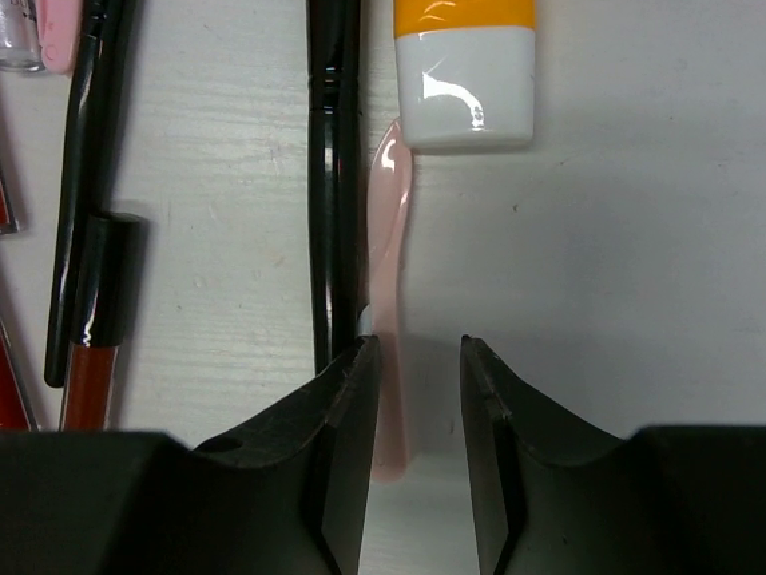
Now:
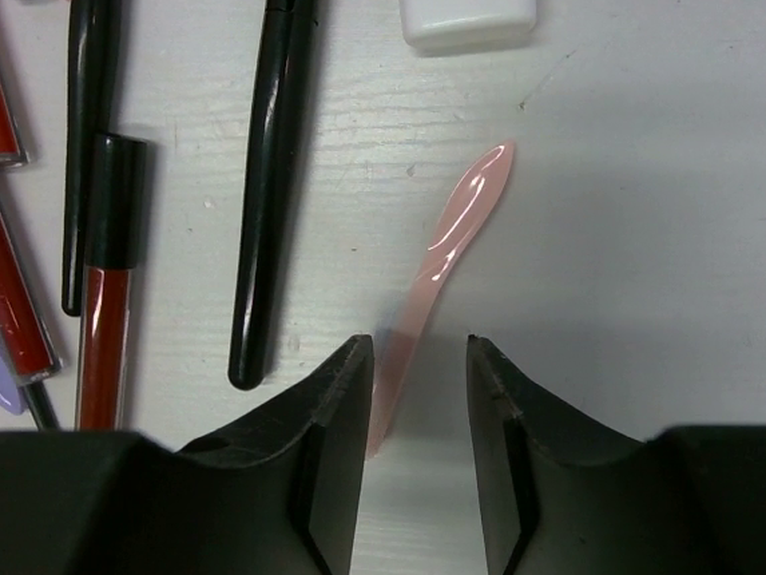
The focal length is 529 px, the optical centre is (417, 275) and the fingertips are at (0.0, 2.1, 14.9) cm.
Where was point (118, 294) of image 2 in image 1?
[102, 371]
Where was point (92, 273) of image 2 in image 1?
[78, 350]
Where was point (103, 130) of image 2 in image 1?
[96, 208]
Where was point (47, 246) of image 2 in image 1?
[32, 314]
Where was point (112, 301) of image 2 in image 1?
[96, 377]
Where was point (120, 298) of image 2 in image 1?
[105, 375]
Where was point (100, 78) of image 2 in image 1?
[97, 156]
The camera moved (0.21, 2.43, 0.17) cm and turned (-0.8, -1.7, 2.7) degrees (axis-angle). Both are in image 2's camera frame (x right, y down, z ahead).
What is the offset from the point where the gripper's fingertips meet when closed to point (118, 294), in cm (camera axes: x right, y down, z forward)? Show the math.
Same point in image 1: (102, 371)
Lens distortion: small
Corrected for the turn = (102, 371) rotated by (0.8, 1.7, -2.7) degrees = (128, 376)
Shift in y = 376 - 294 = 82 px
Pixels from centre = 376 - 275 = 101 px
Depth = (focal length * move down - pixels from centre * move ahead) / shift = (529 * 2.43 - 101 * 0.17) / 82 = (1285.47 - 17.17) / 82 = 1268.3 / 82 = 15.5 cm
Right of the camera = (x - centre x) * depth / focal length = (118 - 417) * 15.5 / 529 = -8.8 cm
Down from the camera = (y - centre y) * depth / focal length = (294 - 275) * 15.5 / 529 = 0.6 cm
Offset = (right, down, depth) - fingertips = (-8.8, 0.6, 15.5) - (0.0, 2.1, 14.9) = (-8.8, -1.5, 0.6) cm
Between the fingers? no
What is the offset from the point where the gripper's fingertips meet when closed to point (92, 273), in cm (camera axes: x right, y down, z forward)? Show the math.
Same point in image 1: (78, 350)
Lens distortion: small
Corrected for the turn = (78, 350) rotated by (0.8, 1.7, -2.7) degrees = (104, 356)
Shift in y = 356 - 273 = 83 px
Pixels from centre = 356 - 275 = 81 px
Depth = (focal length * move down - pixels from centre * move ahead) / shift = (529 * 2.43 - 81 * 0.17) / 83 = (1285.47 - 13.77) / 83 = 1271.7 / 83 = 15.3 cm
Right of the camera = (x - centre x) * depth / focal length = (92 - 417) * 15.3 / 529 = -9.4 cm
Down from the camera = (y - centre y) * depth / focal length = (273 - 275) * 15.3 / 529 = -0.1 cm
Offset = (right, down, depth) - fingertips = (-9.4, -0.1, 15.3) - (0.0, 2.1, 14.9) = (-9.4, -2.2, 0.4) cm
Between the fingers? no
